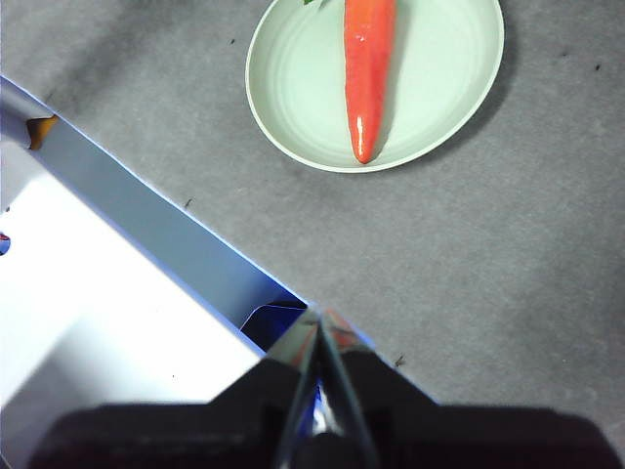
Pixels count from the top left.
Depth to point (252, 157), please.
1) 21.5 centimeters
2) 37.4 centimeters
2) 37.4 centimeters
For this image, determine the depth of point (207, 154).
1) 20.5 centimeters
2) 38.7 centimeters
2) 38.7 centimeters
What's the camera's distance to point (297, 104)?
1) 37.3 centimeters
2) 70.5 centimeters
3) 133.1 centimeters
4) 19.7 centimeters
1) 37.3 centimeters
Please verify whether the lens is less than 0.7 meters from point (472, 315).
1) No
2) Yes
2) Yes
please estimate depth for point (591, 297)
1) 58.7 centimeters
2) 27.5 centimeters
2) 27.5 centimeters
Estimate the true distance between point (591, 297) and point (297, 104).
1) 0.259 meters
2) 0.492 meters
1) 0.259 meters
